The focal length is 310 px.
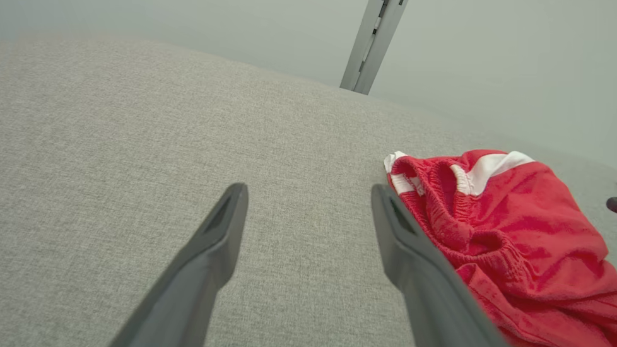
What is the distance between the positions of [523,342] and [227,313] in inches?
7.07

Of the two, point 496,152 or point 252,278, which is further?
point 496,152

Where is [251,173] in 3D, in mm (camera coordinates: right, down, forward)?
(-44, 0, 239)

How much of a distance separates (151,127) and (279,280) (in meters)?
0.167

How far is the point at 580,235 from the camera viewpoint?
0.741 ft

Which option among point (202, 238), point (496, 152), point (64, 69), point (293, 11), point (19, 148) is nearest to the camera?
point (202, 238)

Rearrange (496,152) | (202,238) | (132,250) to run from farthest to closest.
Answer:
(496,152), (132,250), (202,238)

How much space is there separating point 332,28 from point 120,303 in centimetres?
66.0

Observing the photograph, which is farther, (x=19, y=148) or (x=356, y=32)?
(x=356, y=32)

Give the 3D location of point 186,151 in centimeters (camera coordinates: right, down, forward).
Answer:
(-9.6, -1.8, 24.0)

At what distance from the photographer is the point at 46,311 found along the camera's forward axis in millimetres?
139

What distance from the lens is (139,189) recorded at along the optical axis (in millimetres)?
202

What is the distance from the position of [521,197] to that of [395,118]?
18.6 centimetres

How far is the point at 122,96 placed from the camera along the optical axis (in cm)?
27.6

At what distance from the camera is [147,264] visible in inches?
6.60

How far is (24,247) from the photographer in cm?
15.6

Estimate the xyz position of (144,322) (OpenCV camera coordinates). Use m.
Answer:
(-0.032, 0.029, 0.059)

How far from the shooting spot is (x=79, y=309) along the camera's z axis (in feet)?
0.471

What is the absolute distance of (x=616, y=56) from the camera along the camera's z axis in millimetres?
713

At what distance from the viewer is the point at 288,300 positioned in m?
0.174

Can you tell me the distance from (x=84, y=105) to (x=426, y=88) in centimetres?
71.1

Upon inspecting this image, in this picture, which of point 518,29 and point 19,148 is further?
point 518,29

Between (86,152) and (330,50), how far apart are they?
0.589 metres
